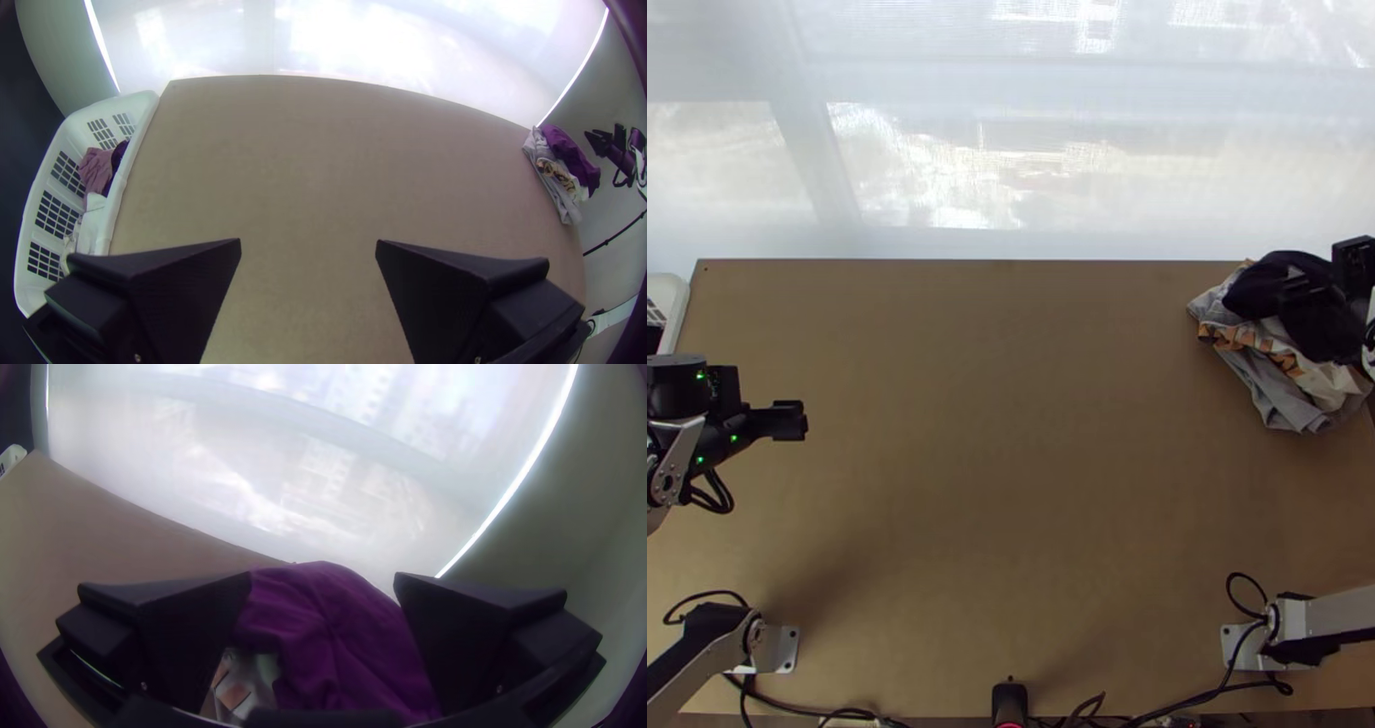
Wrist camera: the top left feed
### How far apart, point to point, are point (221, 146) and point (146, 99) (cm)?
25.0 centimetres

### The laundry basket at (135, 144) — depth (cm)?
32.3 centimetres

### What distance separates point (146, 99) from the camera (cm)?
39.1 centimetres

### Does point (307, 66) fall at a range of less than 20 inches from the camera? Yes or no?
no

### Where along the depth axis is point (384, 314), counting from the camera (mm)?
245 millimetres

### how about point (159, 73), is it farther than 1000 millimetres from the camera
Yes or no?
no

